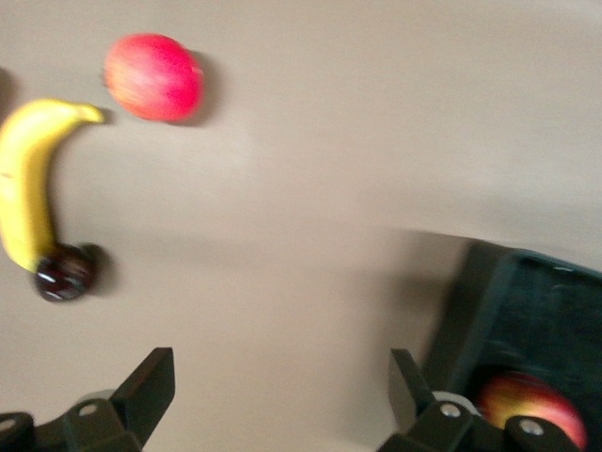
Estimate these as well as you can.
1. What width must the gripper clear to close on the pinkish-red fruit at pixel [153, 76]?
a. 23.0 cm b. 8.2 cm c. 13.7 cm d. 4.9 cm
b
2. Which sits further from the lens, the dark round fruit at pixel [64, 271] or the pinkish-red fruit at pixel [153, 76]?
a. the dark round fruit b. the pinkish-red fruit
a
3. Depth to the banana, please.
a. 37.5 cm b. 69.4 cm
a
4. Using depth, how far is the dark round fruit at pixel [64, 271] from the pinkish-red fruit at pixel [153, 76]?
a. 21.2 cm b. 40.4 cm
a
